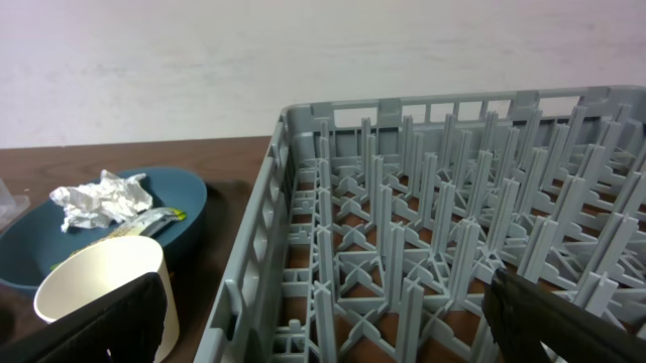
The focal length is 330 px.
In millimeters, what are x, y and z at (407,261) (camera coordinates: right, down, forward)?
(79, 74, 296)

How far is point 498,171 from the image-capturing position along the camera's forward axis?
15.95 inches

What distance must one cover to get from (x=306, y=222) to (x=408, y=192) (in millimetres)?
135

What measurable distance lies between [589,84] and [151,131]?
2.597 feet

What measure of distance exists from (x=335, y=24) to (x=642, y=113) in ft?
1.453

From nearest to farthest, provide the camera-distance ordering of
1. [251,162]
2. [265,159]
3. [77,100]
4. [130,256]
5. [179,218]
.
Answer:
[130,256], [265,159], [179,218], [251,162], [77,100]

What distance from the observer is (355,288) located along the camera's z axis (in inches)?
11.50

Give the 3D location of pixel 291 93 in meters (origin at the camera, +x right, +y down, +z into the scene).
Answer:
(-0.051, -0.153, 0.578)

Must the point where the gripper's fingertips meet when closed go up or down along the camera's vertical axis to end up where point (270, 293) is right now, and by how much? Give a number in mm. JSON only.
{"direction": "down", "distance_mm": 54}

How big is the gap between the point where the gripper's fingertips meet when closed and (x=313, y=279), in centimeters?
21.4

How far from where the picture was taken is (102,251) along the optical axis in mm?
244

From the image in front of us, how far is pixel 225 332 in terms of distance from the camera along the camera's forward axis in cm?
18.1

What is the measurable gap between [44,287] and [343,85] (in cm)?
48.1

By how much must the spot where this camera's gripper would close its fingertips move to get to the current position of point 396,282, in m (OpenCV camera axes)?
(0.060, 0.046, 0.162)

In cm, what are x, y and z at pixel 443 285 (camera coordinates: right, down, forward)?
(10.6, 9.1, 28.0)

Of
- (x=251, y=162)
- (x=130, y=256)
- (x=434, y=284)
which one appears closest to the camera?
(x=130, y=256)

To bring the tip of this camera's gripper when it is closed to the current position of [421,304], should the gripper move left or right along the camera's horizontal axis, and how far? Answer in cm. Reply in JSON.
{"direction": "right", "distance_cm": 5.9}

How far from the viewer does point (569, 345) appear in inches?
2.58

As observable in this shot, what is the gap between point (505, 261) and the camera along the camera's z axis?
310 millimetres

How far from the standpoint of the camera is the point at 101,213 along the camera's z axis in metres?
0.385

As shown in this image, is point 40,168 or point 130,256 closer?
point 130,256

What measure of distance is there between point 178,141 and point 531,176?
572 mm

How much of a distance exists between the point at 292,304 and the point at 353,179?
0.620 ft

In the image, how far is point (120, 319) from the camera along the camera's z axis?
0.076 meters

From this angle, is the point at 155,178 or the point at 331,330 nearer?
the point at 331,330

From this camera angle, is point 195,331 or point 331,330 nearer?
point 331,330

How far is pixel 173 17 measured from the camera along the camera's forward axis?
523 mm
